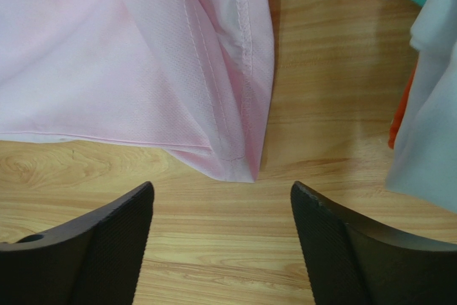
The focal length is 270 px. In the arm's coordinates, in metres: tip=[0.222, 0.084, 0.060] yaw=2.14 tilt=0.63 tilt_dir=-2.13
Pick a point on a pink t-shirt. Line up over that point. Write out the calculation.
Pink t-shirt: pixel (116, 76)
Where the gripper would land: (239, 162)
Gap right in the picture ≈ -0.099 m
Gap up in the picture ≈ 0.054 m
Picture right, in the arm's axes = (cos(yaw), sin(yaw)) = (cos(2.14), sin(2.14)) = (-0.539, 0.842)
Picture up, in the arm's axes = (-sin(yaw), cos(yaw)) = (-0.842, -0.539)
Move = gap right * picture right + gap up * picture up = -0.099 * (-0.539, 0.842) + 0.054 * (-0.842, -0.539) = (0.008, -0.112) m
Target = tip + move = (0.222, 0.084) + (0.008, -0.112) = (0.230, -0.028) m
Distance to move = sqrt(0.008^2 + (-0.112)^2) = 0.112 m
Lined up already (within 0.02 m)? 0.112 >= 0.02, so no
